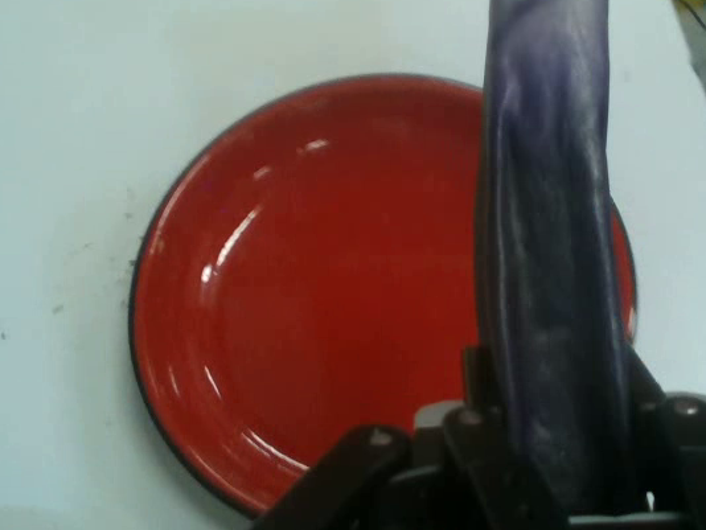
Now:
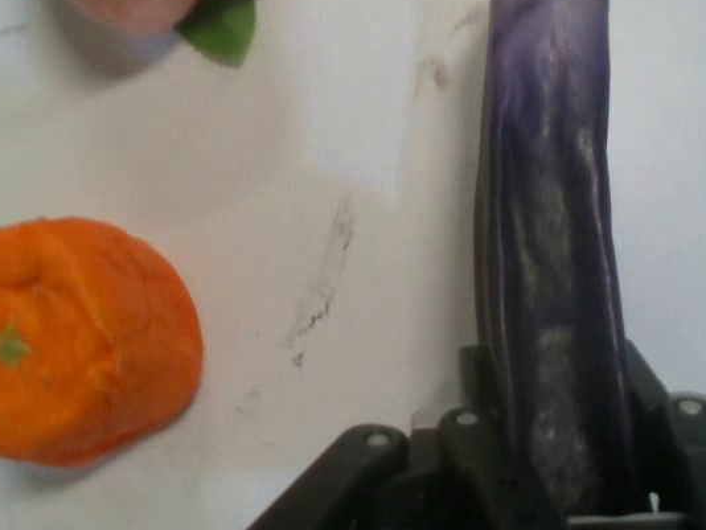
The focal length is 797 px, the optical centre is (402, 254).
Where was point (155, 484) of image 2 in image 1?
out of view
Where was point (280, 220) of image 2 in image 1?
out of view
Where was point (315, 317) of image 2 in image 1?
out of view
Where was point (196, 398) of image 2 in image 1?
out of view
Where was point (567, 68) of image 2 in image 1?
moved
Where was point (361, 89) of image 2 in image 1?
out of view
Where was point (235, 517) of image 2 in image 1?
out of view
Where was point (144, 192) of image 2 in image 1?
out of view
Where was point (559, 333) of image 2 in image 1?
moved
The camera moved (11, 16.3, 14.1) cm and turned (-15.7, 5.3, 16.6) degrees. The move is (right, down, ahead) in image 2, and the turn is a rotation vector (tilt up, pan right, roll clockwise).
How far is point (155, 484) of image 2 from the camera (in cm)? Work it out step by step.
Match in image 1: out of view, so can't triangulate
Depth ≈ 22.5 cm
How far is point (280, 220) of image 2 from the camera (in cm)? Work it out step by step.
Match in image 1: out of view, so can't triangulate
Depth ≈ 23.5 cm
